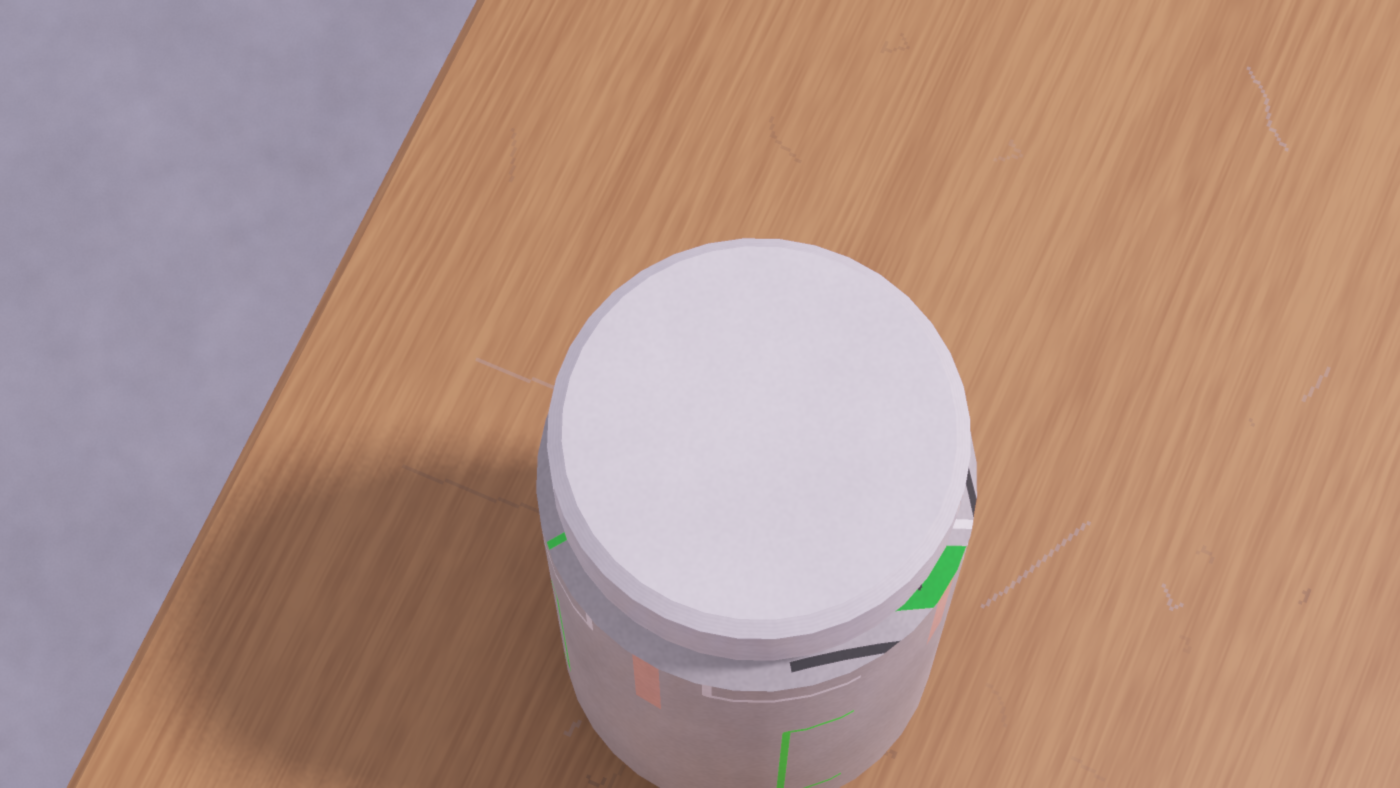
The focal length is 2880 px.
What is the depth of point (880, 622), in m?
0.380
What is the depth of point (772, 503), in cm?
37.2
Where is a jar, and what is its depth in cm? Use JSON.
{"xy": [754, 514], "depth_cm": 37.1}
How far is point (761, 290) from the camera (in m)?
0.382
